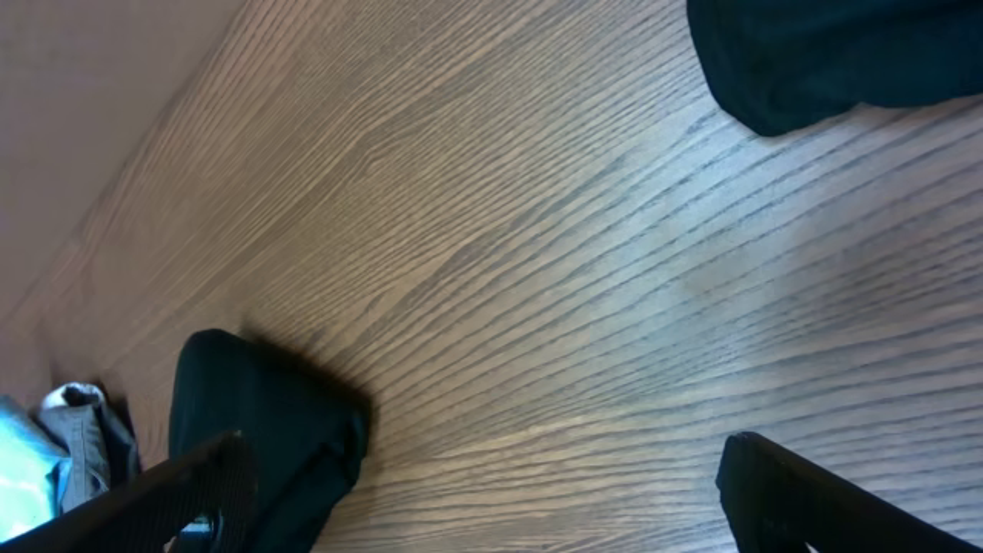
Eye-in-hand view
(1) Checking alignment with the black garment at pixel (804,59): does the arm go left or right?
Solution: right
(2) How much farther forward along the tool axis is the black garment at pixel (804,59) than the fingertips, in cm?
Solution: 13.5
